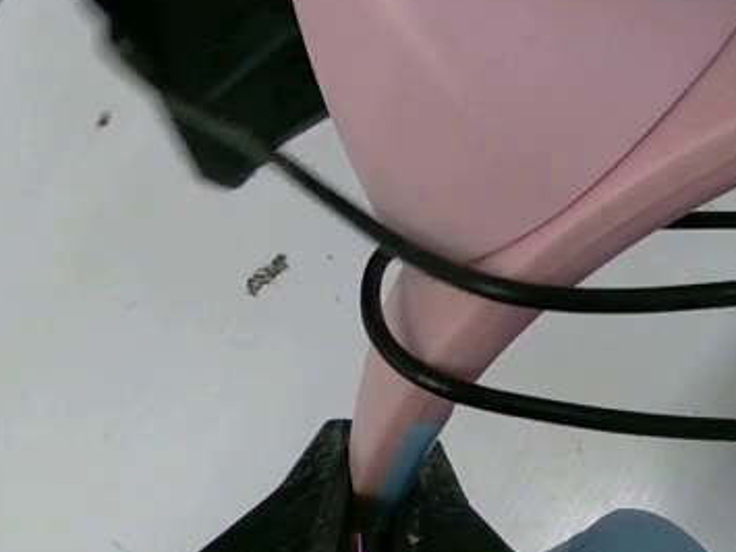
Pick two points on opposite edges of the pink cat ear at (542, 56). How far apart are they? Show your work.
Real size ~ 4.5 cm
Edge pixels: (312, 56), (714, 56)
Size in the image = 714 - 312 = 402 px
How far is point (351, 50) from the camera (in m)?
0.091
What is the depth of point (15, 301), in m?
0.517
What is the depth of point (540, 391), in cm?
38.1
